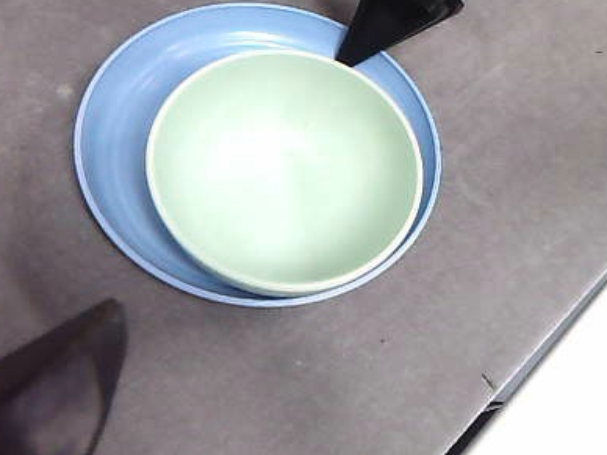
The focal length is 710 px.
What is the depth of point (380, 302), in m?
0.389
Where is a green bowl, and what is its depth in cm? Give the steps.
Position in the image: (283, 160)
Edges: (170, 227), (401, 112)
Span in the image = √((401 − 170)² + (227 − 112)²) = 258 px
True span ≈ 14.4 cm
Depth = focal length × true span ÷ span in the image = 710 × 14.4 ÷ 258 = 39.6 cm
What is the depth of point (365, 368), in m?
0.368
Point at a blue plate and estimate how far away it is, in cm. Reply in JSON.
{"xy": [135, 80], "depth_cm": 41.1}
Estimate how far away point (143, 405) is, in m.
0.335
